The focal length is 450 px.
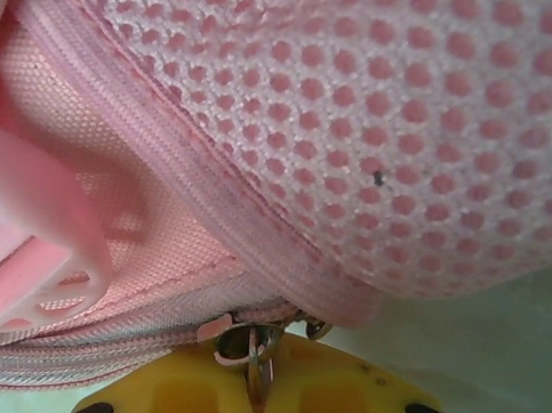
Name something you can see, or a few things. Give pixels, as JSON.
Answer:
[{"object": "mesh panel", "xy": [409, 78]}]

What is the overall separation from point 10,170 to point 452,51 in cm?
6.1

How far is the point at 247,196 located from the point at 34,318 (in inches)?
1.63

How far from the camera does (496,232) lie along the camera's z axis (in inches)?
2.52

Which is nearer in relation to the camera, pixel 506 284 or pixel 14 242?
pixel 14 242

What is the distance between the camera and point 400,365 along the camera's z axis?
10.8 cm

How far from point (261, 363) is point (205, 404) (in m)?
0.012

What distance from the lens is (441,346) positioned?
4.09 inches

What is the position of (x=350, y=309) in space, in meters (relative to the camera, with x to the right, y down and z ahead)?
(0.012, 0.017, 0.077)

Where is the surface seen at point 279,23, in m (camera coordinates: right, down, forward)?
(0.000, -0.025, 0.059)

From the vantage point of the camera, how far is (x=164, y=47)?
6.3 cm

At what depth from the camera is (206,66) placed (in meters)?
0.062

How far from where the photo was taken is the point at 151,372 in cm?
7.3

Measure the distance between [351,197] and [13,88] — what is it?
54 mm

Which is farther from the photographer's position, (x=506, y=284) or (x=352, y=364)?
(x=506, y=284)

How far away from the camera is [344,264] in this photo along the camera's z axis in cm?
7.1

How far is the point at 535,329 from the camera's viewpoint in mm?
96

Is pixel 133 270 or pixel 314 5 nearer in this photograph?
pixel 314 5
